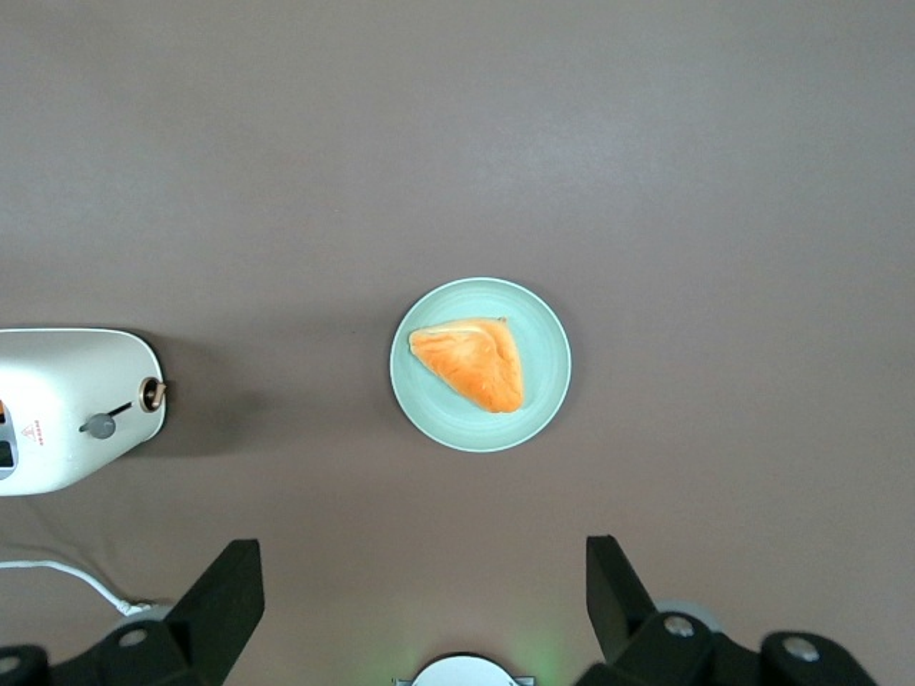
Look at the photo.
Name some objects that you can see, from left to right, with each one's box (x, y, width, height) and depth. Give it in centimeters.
- white round device: [0, 329, 166, 167]; 49.6 cm
- light green plate: [390, 277, 182, 175]; 63.7 cm
- bread slice: [409, 317, 114, 96]; 59.2 cm

